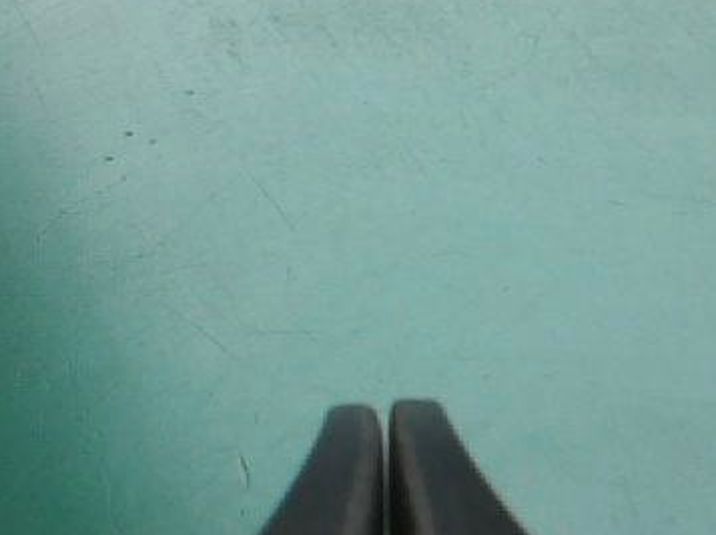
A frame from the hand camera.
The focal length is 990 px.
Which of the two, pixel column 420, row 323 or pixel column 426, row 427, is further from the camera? Pixel column 420, row 323.
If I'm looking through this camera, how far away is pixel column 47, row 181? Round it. About 14 inches.
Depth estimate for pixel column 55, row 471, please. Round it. About 11 inches.
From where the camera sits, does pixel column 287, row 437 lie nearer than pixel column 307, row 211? Yes.
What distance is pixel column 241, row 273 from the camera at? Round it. About 13 inches.
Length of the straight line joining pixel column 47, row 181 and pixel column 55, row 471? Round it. About 5 inches.
